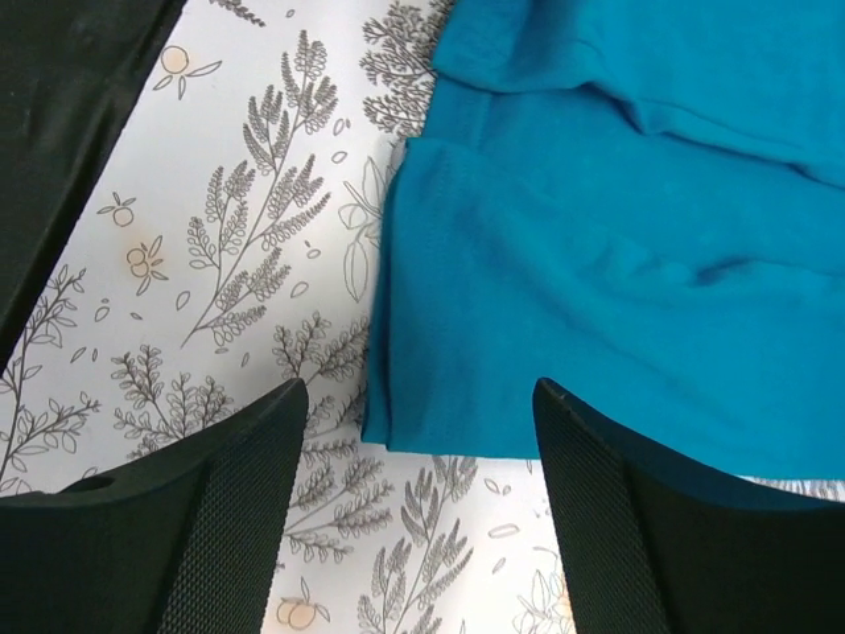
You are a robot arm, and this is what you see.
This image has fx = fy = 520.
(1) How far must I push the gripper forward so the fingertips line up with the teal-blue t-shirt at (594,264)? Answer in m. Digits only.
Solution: 0.069
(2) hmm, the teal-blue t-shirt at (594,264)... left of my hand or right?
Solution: right
